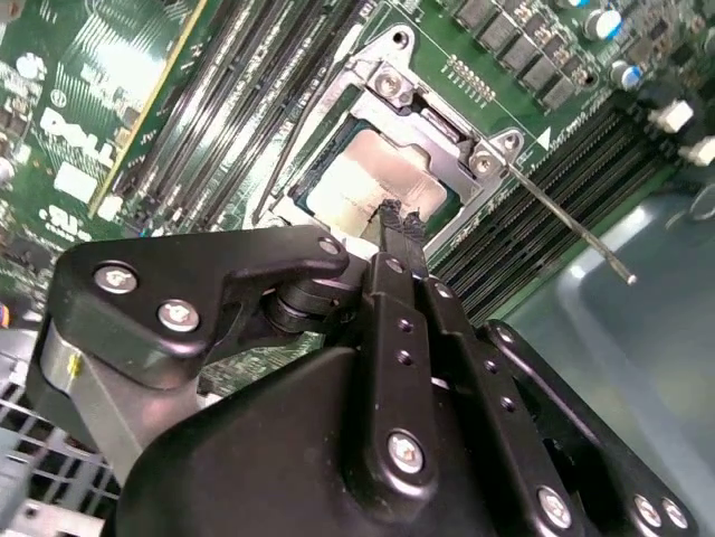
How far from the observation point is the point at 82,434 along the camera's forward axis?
0.079m

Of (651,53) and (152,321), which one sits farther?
(651,53)

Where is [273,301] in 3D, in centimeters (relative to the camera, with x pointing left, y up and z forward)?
(2.0, -0.9, 10.8)

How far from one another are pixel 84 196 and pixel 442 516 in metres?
0.174

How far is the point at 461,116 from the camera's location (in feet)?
0.526

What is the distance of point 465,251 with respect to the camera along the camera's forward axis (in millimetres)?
190

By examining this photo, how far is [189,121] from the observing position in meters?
0.155

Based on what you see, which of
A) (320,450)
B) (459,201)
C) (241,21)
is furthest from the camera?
(459,201)

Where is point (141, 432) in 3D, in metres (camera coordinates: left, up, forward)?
(0.031, -0.024, 0.064)

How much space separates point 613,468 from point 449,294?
5.6 cm

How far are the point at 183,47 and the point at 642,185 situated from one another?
17.2 cm

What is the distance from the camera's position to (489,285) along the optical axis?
0.658ft

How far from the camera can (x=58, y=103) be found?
6.08 inches

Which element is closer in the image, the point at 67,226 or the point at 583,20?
the point at 583,20

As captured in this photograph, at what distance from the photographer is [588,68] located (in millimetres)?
153

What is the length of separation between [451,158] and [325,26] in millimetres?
62

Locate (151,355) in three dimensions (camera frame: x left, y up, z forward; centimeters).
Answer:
(3.1, -1.3, 6.6)

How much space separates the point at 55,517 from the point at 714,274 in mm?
251

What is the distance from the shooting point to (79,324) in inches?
2.65

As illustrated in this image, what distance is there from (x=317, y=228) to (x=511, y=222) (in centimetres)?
10.0

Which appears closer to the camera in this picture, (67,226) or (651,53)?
(651,53)

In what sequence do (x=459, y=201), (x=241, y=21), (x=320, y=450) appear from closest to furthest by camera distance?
(x=320, y=450) → (x=241, y=21) → (x=459, y=201)

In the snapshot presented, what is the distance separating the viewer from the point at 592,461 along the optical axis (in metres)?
0.089
